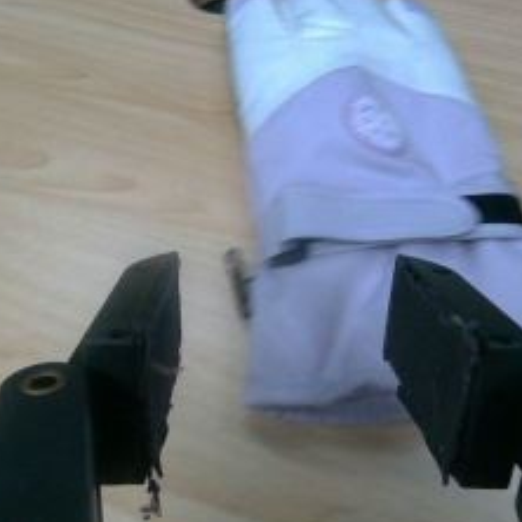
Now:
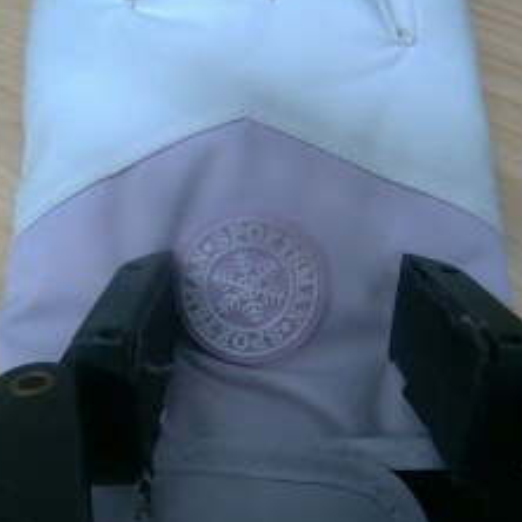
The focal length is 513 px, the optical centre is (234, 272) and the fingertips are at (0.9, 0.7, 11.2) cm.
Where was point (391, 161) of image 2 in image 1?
[421, 85]
